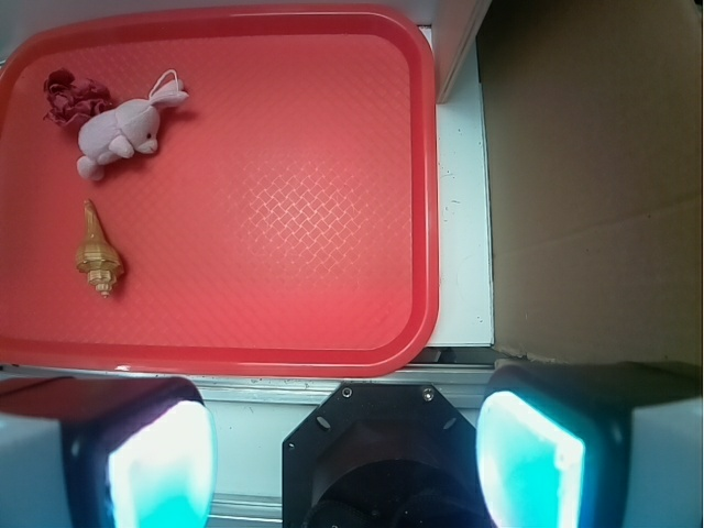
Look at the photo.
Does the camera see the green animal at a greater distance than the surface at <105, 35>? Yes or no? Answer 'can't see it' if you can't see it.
can't see it
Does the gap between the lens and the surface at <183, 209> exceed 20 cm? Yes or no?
Yes.
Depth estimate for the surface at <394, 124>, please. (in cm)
30.7 cm.
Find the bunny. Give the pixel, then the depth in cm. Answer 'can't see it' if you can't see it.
<119, 130>, 27.0 cm
